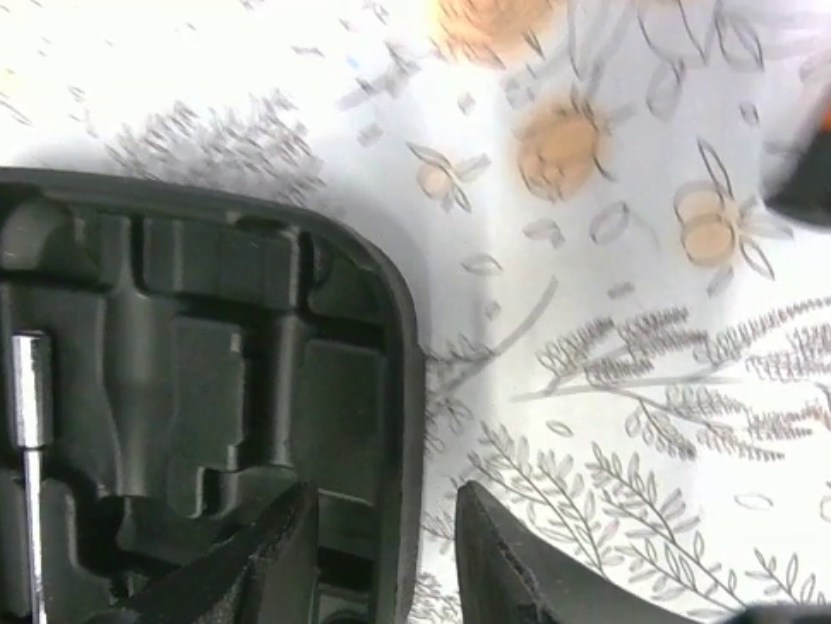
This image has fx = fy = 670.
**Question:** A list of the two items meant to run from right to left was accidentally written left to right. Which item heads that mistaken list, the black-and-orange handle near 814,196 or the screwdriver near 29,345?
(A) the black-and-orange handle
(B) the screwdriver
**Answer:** B

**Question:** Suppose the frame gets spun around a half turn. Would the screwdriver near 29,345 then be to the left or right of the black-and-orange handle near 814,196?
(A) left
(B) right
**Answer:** B

